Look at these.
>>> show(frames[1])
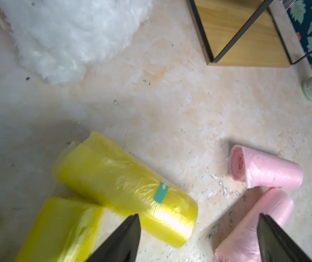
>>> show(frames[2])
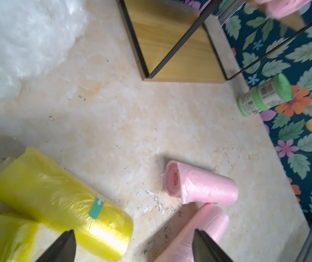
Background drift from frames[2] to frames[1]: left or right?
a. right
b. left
a
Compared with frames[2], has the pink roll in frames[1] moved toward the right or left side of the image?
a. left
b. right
b
